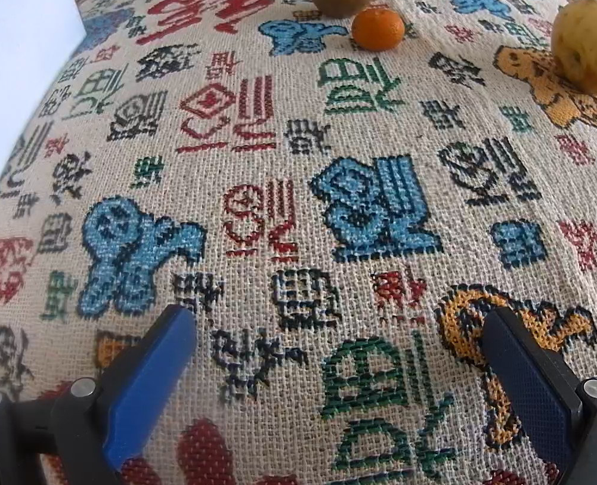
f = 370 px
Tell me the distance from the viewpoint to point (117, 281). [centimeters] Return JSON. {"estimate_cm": 13.1}
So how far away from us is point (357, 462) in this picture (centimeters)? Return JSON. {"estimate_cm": 9.3}
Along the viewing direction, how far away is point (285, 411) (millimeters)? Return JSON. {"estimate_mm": 103}
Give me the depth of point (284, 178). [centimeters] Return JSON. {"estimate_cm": 15.1}
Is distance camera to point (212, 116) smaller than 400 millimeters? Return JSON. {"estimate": true}
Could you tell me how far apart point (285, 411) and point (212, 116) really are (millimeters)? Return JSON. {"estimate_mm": 142}
